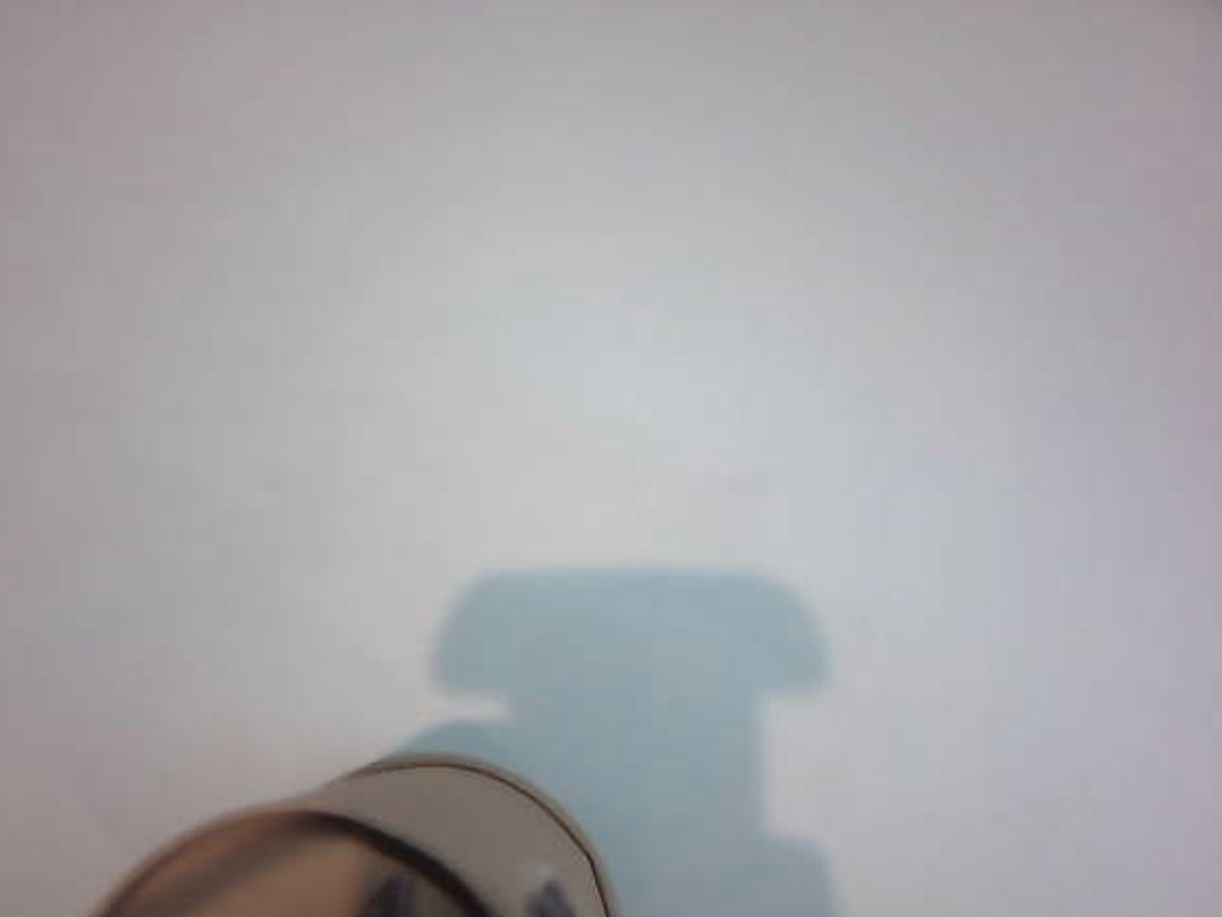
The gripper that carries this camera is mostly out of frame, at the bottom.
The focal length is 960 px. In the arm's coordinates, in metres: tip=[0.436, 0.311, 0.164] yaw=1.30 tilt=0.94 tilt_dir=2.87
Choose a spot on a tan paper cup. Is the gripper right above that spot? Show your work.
Tan paper cup: pixel (278, 901)
Spot straight below the gripper: (481, 881)
Error right in the image ≈ -0.021 m
Error up in the image ≈ -0.002 m
Image right, in the arm's axes = (cos(yaw), sin(yaw)) = (cos(1.30), sin(1.30)) = (0.267, 0.964)
Image up, in the arm's axes = (-sin(yaw), cos(yaw)) = (-0.964, 0.267)
Move = error right × image right + error up × image up = -0.021 × (0.267, 0.964) + (-0.002) × (-0.964, 0.267) = (-0.004, -0.021) m
New position = tip + move = (0.436, 0.311) + (-0.004, -0.021) = (0.432, 0.290) m
Distance to move = √((-0.004)² + (-0.021)²) = 0.021 m
Lined up (within 0.02 m)? 0.021 ≥ 0.02, so no
